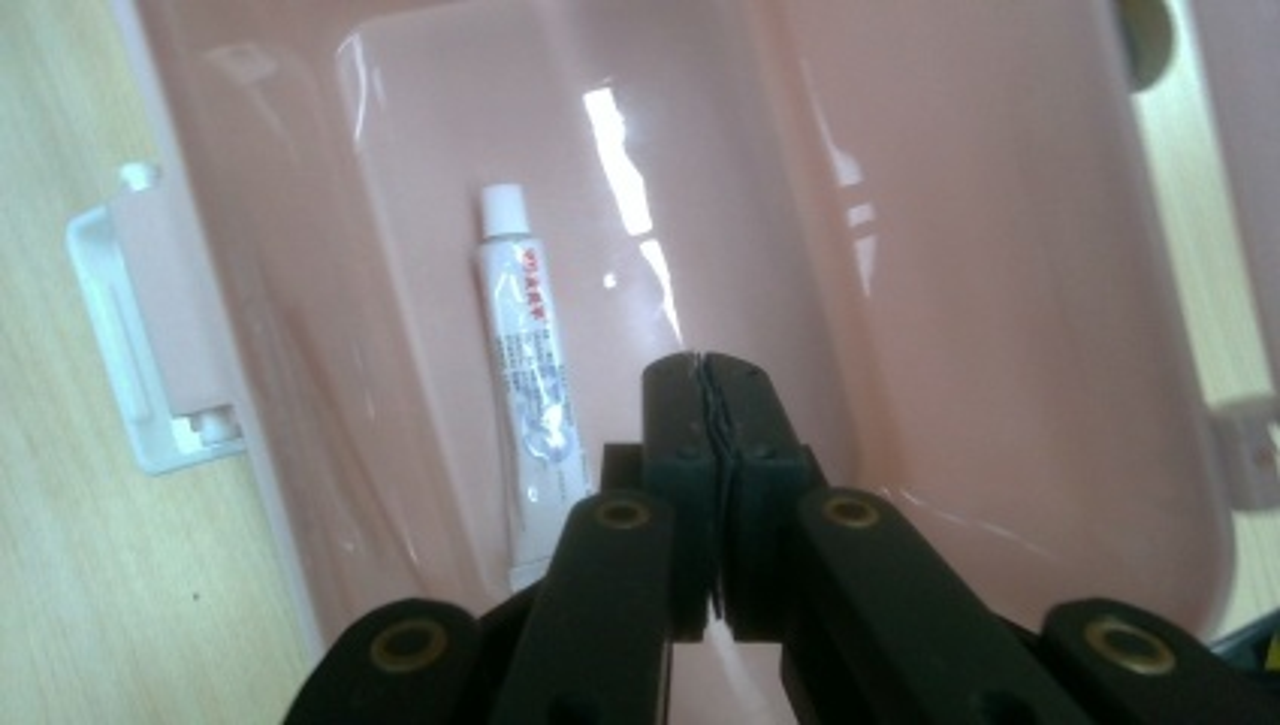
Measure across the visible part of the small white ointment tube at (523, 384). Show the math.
Actual size ≈ 2.3 cm
Edges: (497, 387), (567, 380)
Apparent size = √((567 − 497)² + (387 − 380)²) = 70 px
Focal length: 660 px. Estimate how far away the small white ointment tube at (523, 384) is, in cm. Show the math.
Depth = focal length × actual size ÷ apparent size = 660 × 2.3 ÷ 70 = 21.7 cm
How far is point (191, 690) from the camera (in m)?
0.213
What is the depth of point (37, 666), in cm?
20.7
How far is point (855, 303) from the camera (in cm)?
24.0
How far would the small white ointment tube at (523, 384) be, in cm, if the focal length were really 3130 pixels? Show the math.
Depth = focal length × actual size ÷ apparent size = 3130 × 2.3 ÷ 70 = 102.8 cm
